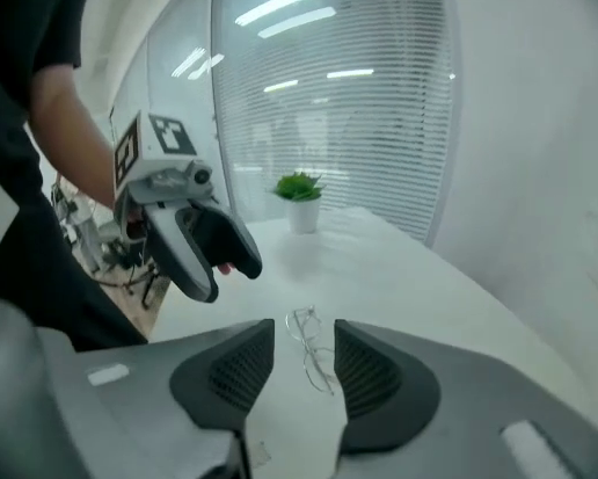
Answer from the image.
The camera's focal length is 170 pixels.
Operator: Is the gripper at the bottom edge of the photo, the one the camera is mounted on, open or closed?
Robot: It is open.
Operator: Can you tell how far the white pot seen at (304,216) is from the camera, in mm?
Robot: 453
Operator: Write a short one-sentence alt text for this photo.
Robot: A wrist-camera view of a gripper over a white table, with a second hand-held gripper to the left and window blinds behind.
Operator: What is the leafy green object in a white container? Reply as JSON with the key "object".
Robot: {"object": "potted plant"}
